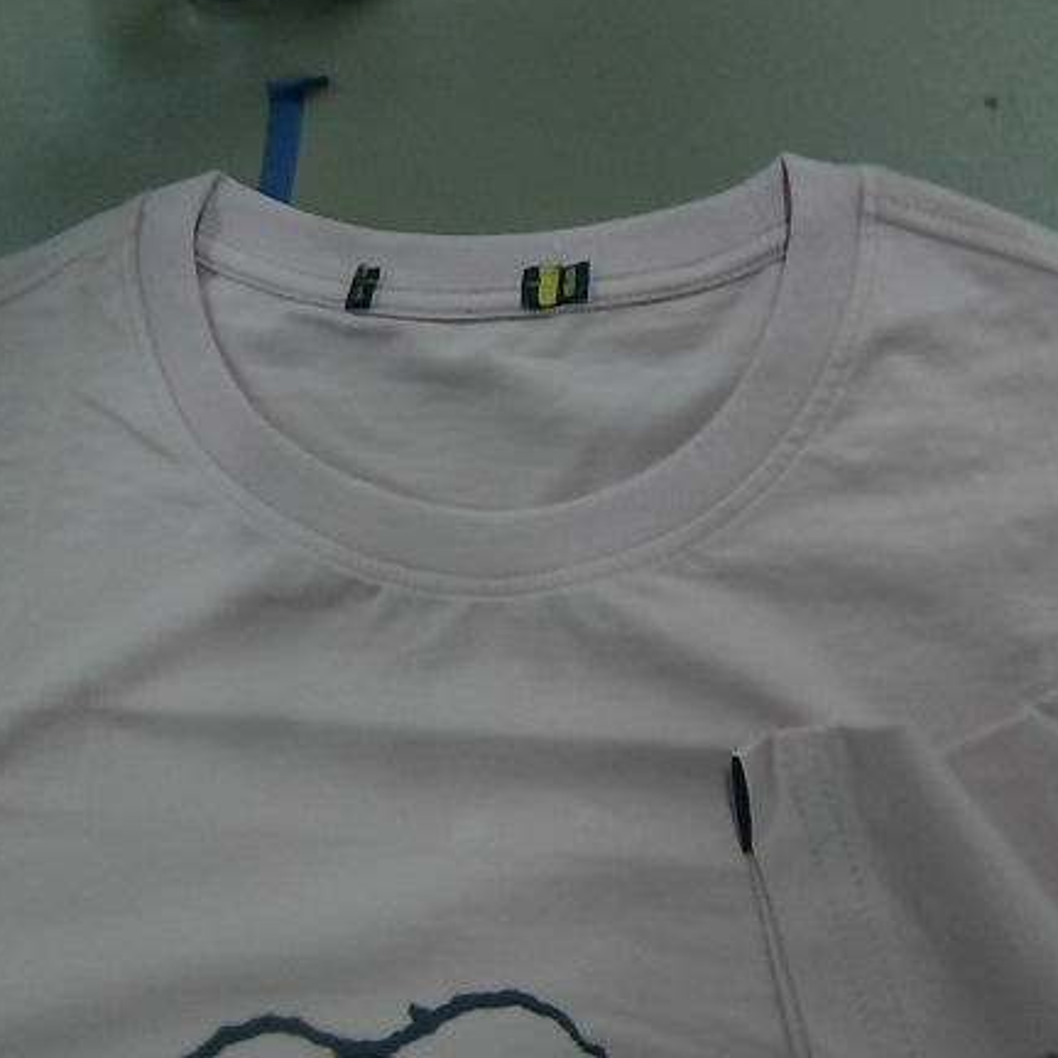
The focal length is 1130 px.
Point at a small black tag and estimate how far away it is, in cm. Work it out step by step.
Pixel: (549, 287)
Endpoints: (521, 288), (587, 284)
Apparent size = √((587 − 521)² + (288 − 284)²) = 66 px
Real size ≈ 1.7 cm
Depth = focal length × real size ÷ apparent size = 1130 × 1.7 ÷ 66 = 29.1 cm
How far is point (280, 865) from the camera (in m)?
0.246
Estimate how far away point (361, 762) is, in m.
0.250
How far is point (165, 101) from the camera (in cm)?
31.9
